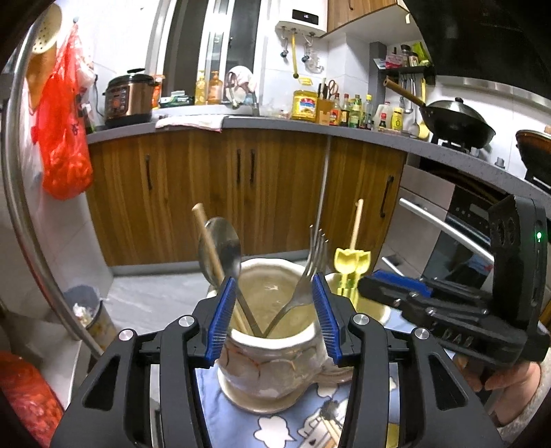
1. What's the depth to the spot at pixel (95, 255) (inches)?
30.4 inches
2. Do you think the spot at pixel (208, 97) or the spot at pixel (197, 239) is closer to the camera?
the spot at pixel (197, 239)
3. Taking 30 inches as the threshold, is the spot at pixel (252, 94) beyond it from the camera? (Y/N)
Y
